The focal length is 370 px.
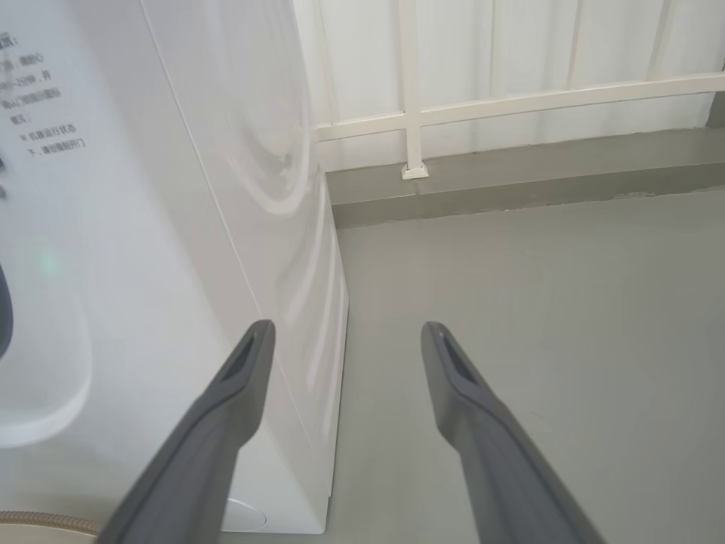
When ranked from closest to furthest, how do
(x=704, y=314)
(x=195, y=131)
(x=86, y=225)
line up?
1. (x=86, y=225)
2. (x=195, y=131)
3. (x=704, y=314)

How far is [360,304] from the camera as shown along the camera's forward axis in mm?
771

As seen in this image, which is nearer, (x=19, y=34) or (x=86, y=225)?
(x=19, y=34)

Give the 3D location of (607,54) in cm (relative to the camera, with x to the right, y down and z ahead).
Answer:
(60.0, -53.4, 97.1)

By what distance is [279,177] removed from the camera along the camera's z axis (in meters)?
0.36

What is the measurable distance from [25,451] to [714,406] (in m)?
0.81

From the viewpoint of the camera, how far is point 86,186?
16.3cm

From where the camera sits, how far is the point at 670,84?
3.177 feet

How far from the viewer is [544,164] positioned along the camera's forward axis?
3.467 ft

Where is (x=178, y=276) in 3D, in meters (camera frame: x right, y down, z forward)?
(-0.097, 0.002, 0.190)

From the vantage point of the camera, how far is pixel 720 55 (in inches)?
38.15

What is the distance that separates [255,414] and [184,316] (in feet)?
0.47

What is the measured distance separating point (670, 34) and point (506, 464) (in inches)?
47.85

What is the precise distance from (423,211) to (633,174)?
0.51m

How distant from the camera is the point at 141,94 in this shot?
16.1 centimetres

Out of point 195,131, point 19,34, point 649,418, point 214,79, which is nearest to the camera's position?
point 19,34

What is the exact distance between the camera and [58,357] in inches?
10.21

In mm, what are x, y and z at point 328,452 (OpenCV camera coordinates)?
(-43, 224, 444)

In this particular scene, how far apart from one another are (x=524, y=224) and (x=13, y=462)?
1.02 meters

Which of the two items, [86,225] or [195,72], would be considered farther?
[195,72]

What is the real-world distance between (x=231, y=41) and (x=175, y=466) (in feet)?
0.98

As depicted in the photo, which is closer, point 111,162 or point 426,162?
point 111,162

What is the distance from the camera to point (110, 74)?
0.14 meters
